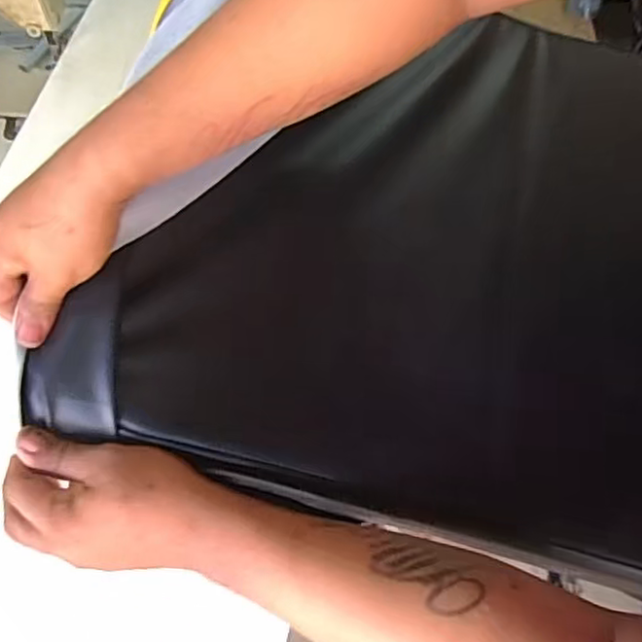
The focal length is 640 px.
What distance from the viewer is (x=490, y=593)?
37.8 centimetres

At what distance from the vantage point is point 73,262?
371 mm

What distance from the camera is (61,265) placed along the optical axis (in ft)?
1.210

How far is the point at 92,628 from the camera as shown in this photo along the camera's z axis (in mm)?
510

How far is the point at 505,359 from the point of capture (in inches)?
19.59

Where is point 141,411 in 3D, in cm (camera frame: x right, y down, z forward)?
(-12.1, 5.9, 39.7)

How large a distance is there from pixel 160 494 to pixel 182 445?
1.64 inches

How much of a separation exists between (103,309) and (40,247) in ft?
0.201

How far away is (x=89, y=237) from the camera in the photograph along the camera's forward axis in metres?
0.367

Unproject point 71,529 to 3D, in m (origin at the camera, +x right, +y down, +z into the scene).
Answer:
(-0.153, 0.125, 0.358)

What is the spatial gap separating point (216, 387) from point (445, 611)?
188 millimetres

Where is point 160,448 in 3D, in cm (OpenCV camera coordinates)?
(-10.7, 8.2, 39.3)

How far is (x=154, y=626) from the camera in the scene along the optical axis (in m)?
0.521

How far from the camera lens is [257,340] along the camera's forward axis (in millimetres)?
449

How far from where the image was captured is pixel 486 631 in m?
0.362
